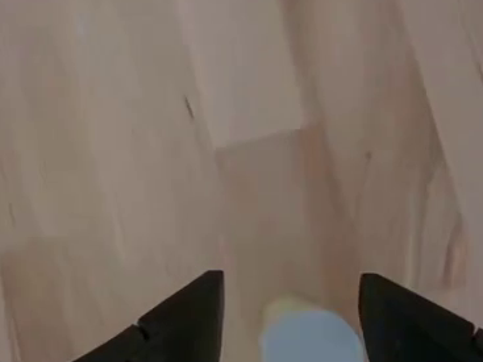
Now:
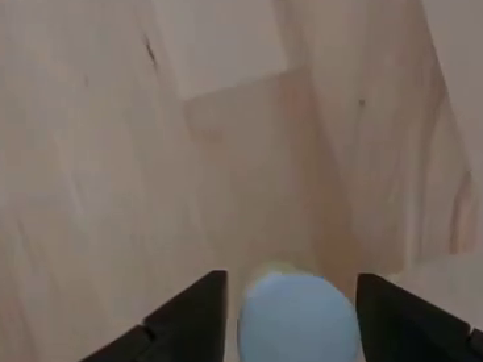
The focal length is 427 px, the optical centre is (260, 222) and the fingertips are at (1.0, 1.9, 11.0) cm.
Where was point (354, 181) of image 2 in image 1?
[360, 224]
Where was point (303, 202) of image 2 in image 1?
[314, 242]
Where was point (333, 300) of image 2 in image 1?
[340, 329]
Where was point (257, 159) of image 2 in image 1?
[276, 204]
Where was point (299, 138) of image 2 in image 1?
[313, 186]
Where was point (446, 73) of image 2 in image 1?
[442, 132]
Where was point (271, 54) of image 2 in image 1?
[291, 113]
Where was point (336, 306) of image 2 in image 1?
[343, 334]
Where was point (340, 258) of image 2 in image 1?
[345, 293]
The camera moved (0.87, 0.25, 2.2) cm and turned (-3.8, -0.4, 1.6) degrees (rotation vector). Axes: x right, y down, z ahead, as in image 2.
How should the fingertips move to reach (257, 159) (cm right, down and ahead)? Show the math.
Same point in image 1: (276, 204)
Lens distortion: small
Without the rotation = (276, 204) rotated by (3.8, 0.4, -1.6) degrees = (278, 175)
Parallax in x = 278 - 257 = 21 px
Pixels from centre = 278 - 260 = 18 px
Depth = (focal length * move right - pixels from centre * move ahead) / parallax = (427 * 0.87 - 18 * 2.2) / 21 = (371.49 - 39.6) / 21 = 331.89 / 21 = 15.8 cm
Right of the camera = (x - centre x) * depth / focal length = (257 - 260) * 15.8 / 427 = -0.1 cm
Down from the camera = (y - centre y) * depth / focal length = (159 - 222) * 15.8 / 427 = -2.3 cm
From the fingertips = (right, down, depth) - fingertips = (-0.1, -2.3, 15.8) - (1.0, 1.9, 11.0) = (-1.1, -4.2, 4.8) cm
Between the fingers? no
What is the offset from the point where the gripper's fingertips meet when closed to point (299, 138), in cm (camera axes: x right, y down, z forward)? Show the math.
Same point in image 1: (313, 186)
Lens distortion: small, but the shift is too small to rely on once the turn is undone
Estimated depth ~ 15.3 cm
Right of the camera = (x - centre x) * depth / focal length = (299 - 260) * 15.3 / 427 = 1.4 cm
Down from the camera = (y - centre y) * depth / focal length = (138 - 222) * 15.3 / 427 = -3.0 cm
From the fingertips = (right, down, depth) - fingertips = (1.4, -3.0, 15.3) - (1.0, 1.9, 11.0) = (0.4, -4.9, 4.3) cm
Between the fingers? no
